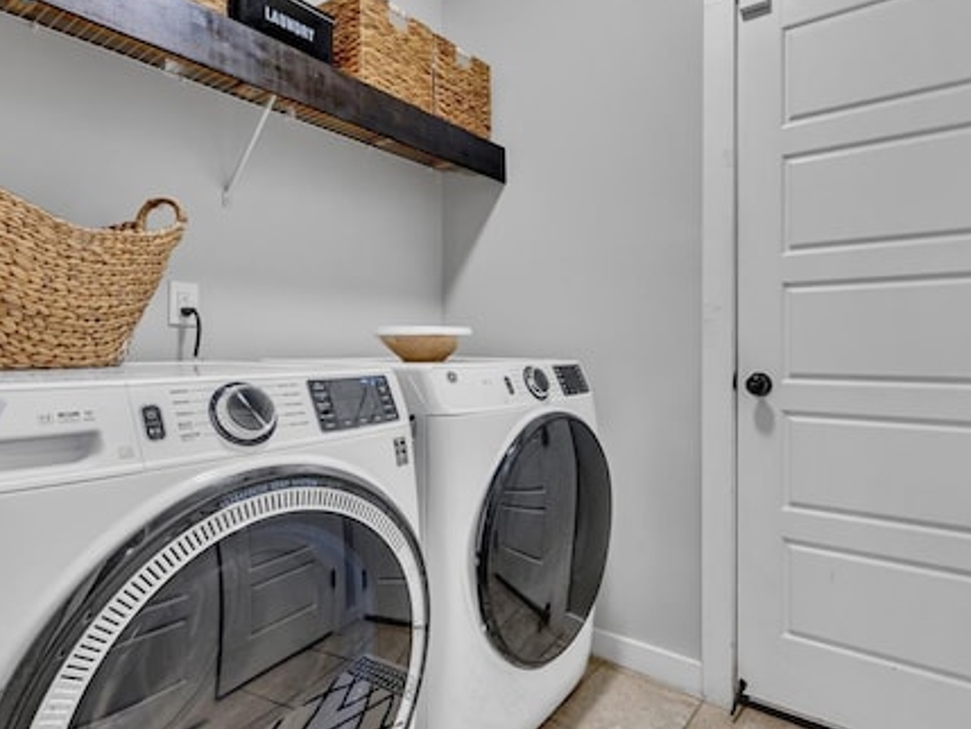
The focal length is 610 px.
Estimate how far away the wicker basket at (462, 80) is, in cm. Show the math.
Edge pixels: (434, 35), (489, 137)
Physical span ≈ 38.3 cm
Apparent span = √((489 - 434)² + (137 - 35)²) = 116 px
Depth = focal length × physical span / apparent span = 610 × 38.3 / 116 = 201.4 cm
